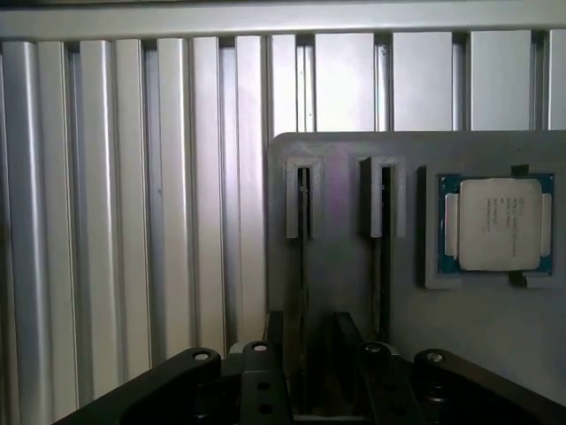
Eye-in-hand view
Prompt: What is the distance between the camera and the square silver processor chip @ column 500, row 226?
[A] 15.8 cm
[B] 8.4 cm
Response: A

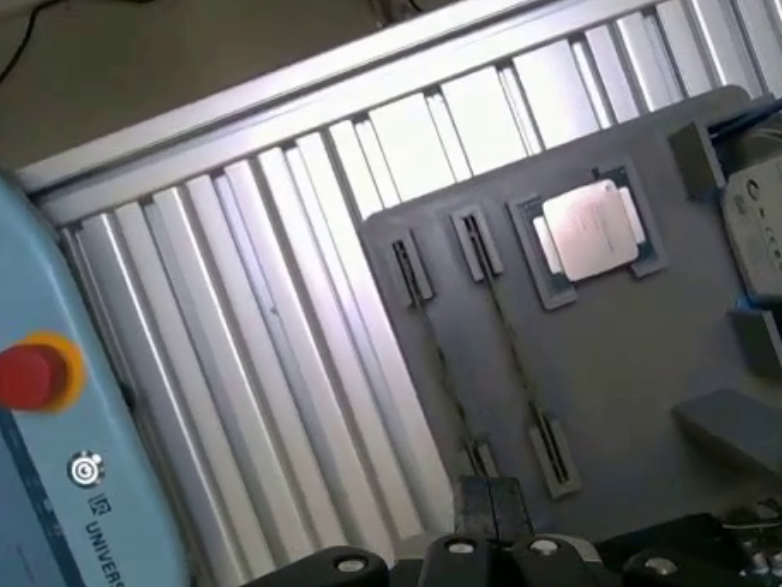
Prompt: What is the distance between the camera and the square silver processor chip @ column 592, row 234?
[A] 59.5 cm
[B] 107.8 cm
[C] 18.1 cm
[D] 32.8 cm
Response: D

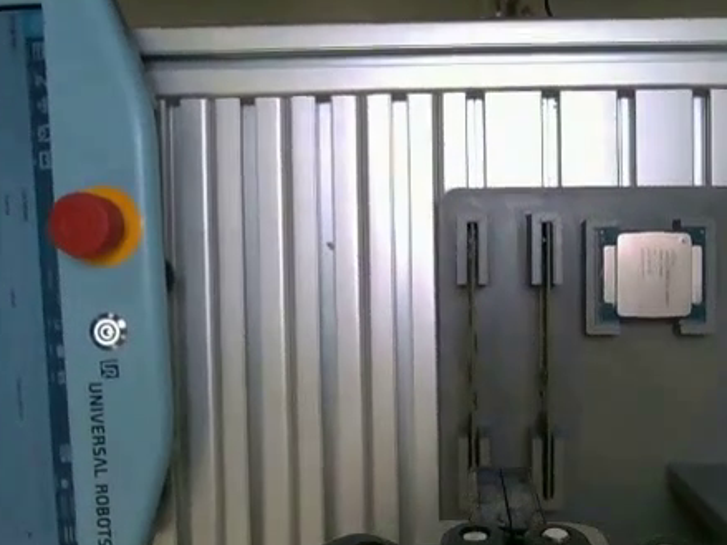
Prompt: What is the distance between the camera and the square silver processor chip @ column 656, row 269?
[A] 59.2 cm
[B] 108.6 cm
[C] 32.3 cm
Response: C

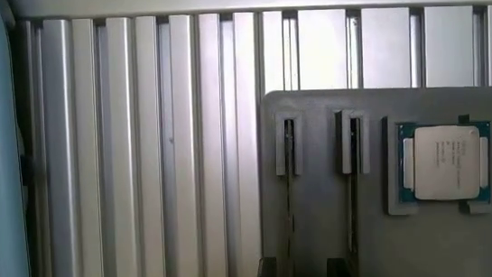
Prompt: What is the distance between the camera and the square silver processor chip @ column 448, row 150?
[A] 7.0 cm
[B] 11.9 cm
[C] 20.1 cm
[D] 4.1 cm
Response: C

